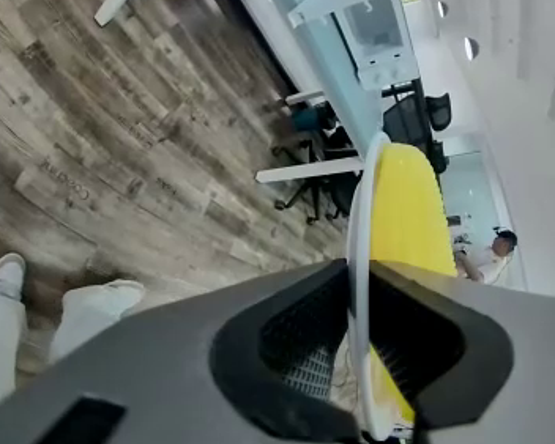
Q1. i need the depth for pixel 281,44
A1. 4.8 ft

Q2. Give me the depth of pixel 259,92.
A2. 4.8 ft

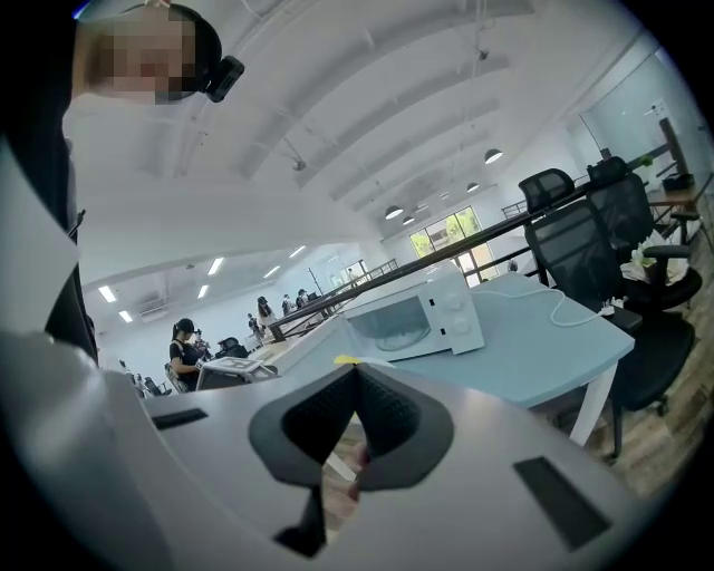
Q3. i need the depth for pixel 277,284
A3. 17.4 ft

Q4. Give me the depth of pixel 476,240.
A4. 3.2 ft

